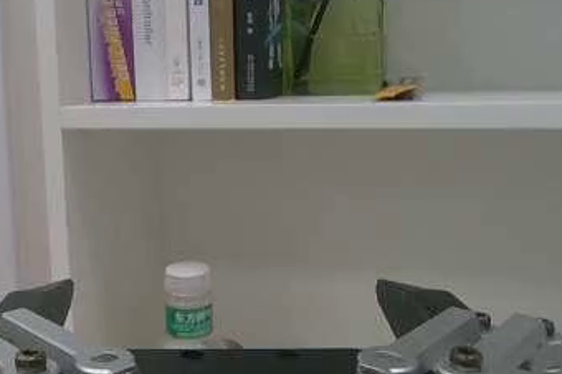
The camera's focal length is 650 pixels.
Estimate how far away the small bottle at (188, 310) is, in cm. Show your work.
Physical size ≈ 6.5 cm
Edge pixels: (186, 261), (190, 339)
Apparent size = sqrt((190 - 186)^2 + (339 - 261)^2) = 78 px
Depth = focal length * physical size / apparent size = 650 * 6.5 / 78 = 54.2 cm
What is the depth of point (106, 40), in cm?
58.3
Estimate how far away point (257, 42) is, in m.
0.537
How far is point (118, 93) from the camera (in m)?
0.586
